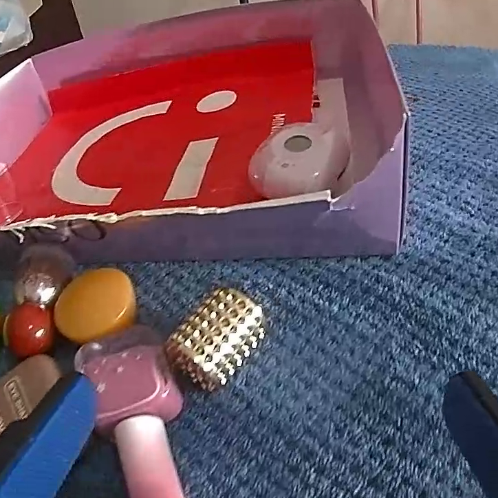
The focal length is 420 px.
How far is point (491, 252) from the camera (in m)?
0.17
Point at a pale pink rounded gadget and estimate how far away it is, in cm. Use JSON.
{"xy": [299, 159], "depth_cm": 19.5}
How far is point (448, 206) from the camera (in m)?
0.19
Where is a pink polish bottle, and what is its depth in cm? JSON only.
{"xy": [137, 415], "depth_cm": 12.5}
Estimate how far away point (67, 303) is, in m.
0.16
